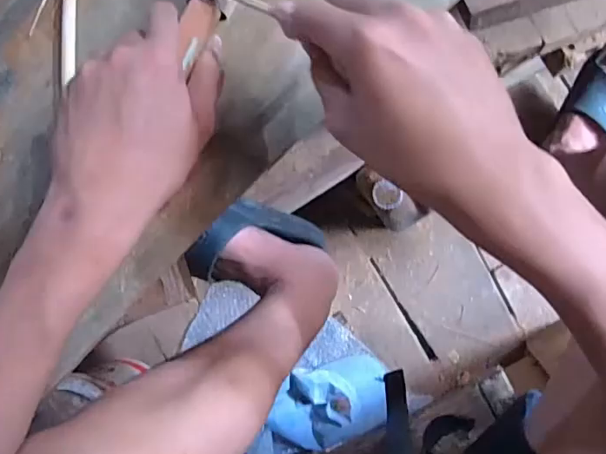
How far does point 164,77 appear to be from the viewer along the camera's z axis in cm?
26.0

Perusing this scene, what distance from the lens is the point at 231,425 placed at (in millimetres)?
349

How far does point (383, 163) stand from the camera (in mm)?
230

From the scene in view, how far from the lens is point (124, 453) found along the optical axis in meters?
0.270

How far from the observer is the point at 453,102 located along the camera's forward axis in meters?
0.210

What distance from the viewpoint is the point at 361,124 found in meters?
0.221

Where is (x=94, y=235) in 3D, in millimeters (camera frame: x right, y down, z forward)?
(-101, 2, 246)

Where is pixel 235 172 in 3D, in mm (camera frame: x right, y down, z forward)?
(-41, -34, 328)

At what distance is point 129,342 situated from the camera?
107.9 cm

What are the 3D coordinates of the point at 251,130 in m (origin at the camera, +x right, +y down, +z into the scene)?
(-0.030, -0.059, 0.321)

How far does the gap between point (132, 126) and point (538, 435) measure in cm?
35.0

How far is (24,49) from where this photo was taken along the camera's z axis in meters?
0.362

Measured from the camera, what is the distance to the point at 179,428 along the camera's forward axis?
1.015 feet

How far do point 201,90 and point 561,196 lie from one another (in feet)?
0.627
